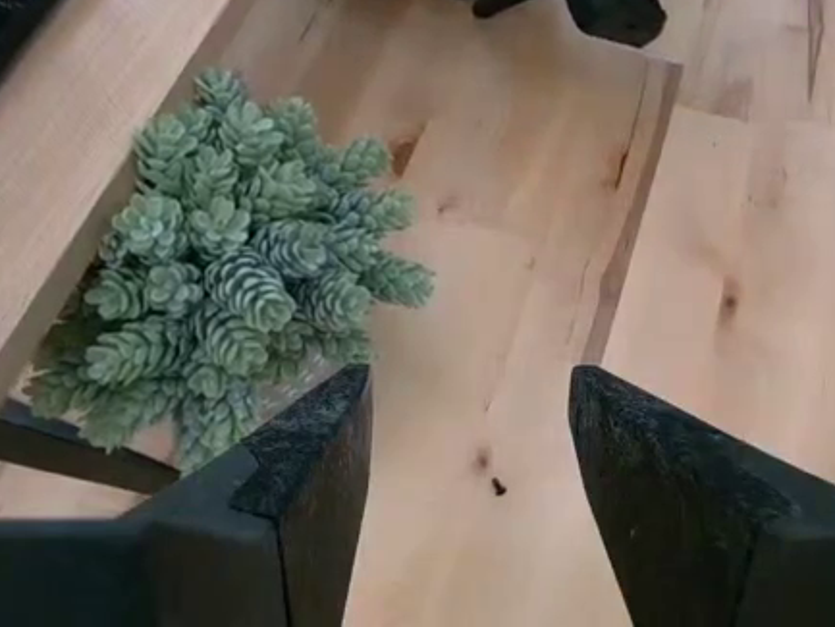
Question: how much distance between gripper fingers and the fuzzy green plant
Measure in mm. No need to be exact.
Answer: about 101mm

